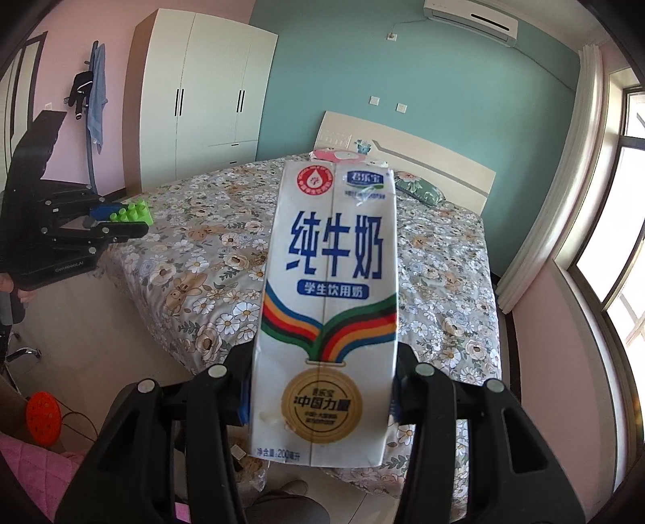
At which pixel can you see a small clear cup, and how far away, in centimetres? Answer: I'd need a view that shows the small clear cup, and this one doesn't.
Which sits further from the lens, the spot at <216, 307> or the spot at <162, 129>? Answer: The spot at <162, 129>.
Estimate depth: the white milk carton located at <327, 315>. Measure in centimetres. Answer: 8 cm.
